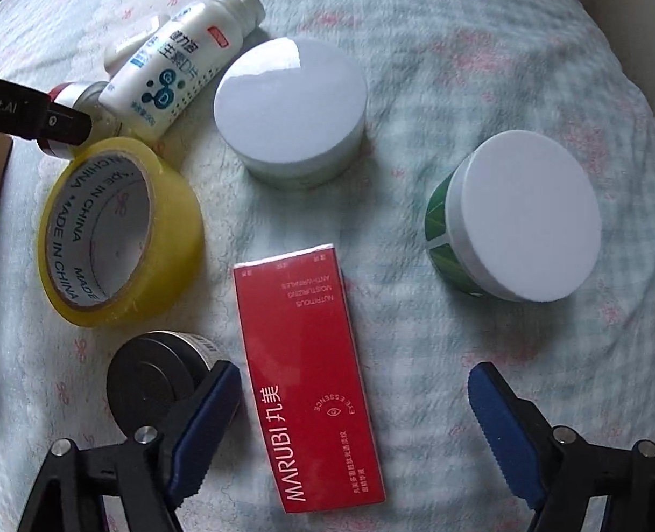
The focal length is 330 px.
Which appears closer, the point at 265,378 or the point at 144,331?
the point at 265,378

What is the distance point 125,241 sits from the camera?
0.16 metres

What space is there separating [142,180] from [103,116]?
0.05 meters

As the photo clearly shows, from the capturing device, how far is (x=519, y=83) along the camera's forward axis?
157mm

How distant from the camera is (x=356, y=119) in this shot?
0.12m

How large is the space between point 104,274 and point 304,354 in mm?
129

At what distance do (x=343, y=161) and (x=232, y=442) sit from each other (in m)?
0.14

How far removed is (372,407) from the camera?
14.0cm

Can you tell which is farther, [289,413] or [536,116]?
[536,116]

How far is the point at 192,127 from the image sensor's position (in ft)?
0.55

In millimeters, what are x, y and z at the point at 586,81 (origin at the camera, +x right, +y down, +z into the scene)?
(186, -140, 157)

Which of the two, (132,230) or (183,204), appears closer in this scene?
(183,204)

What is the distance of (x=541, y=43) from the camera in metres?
0.16

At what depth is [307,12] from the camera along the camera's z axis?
172mm

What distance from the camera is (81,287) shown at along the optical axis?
0.466 feet

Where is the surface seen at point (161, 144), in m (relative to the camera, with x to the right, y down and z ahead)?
(-0.098, -0.071, 0.167)

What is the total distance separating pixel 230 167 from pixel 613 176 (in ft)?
0.77

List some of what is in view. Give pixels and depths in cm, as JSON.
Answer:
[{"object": "small black-lidded tin", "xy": [159, 390], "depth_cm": 10.9}, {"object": "pale green jar", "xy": [293, 112], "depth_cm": 12.6}, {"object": "yellow tape roll", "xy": [121, 233], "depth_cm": 16.1}, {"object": "dark green jar", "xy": [519, 222], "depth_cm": 10.2}, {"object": "red MARUBI box", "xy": [309, 379], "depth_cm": 12.0}]
